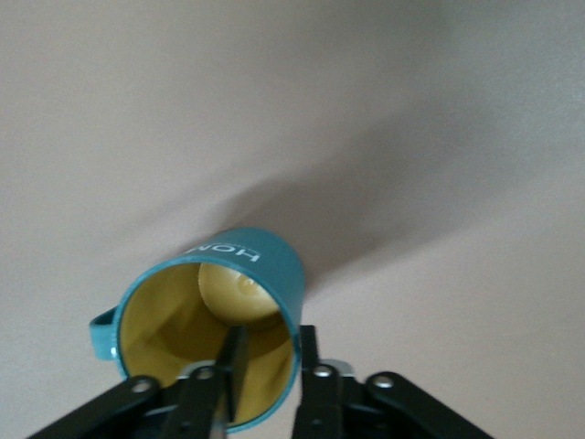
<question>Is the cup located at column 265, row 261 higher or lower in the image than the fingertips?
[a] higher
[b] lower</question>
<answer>[a] higher</answer>
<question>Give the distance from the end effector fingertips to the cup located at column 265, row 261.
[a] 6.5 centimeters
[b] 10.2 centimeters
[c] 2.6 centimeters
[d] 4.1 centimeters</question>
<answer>[d] 4.1 centimeters</answer>
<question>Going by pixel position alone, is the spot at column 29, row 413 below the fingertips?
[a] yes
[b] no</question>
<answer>[a] yes</answer>
